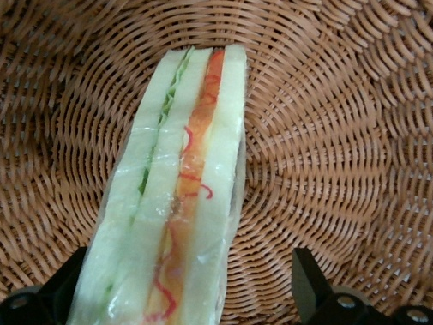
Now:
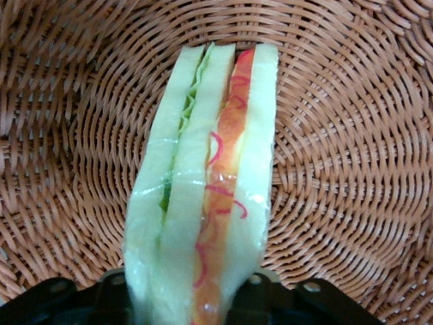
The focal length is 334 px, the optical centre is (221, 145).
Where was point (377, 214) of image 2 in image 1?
[332, 212]
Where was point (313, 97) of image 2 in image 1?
[280, 102]
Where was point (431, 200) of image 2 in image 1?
[380, 202]
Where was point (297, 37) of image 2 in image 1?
[269, 47]
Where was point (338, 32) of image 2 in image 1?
[305, 45]
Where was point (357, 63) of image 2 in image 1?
[320, 75]
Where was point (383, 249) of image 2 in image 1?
[336, 244]
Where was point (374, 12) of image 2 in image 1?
[337, 30]
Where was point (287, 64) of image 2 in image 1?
[259, 71]
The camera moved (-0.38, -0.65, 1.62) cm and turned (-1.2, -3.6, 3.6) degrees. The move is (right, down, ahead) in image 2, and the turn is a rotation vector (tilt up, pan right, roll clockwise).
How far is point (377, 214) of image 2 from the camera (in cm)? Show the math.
Same point in image 1: (332, 212)
Lens distortion: small
Corrected for the turn = (332, 212) rotated by (1.2, 3.6, -3.6) degrees = (359, 198)
Parallax in x = 359 − 377 = -18 px
Pixels from centre = 359 − 221 = 138 px
Depth = (focal length × move right − pixels from centre × move ahead) ÷ parallax = (334 × (-0.38) − 138 × 1.62) ÷ (-18) = (-126.92 − 223.56) ÷ (-18) = -350.48 ÷ (-18) = 19.5 cm
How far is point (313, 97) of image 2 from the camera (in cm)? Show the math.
Same point in image 1: (280, 102)
Lens distortion: small
Corrected for the turn = (280, 102) rotated by (1.2, 3.6, -3.6) degrees = (299, 90)
Parallax in x = 299 − 313 = -14 px
Pixels from centre = 299 − 221 = 78 px
Depth = (focal length × move right − pixels from centre × move ahead) ÷ parallax = (334 × (-0.38) − 78 × 1.62) ÷ (-14) = (-126.92 − 126.36) ÷ (-14) = -253.28 ÷ (-14) = 18.1 cm
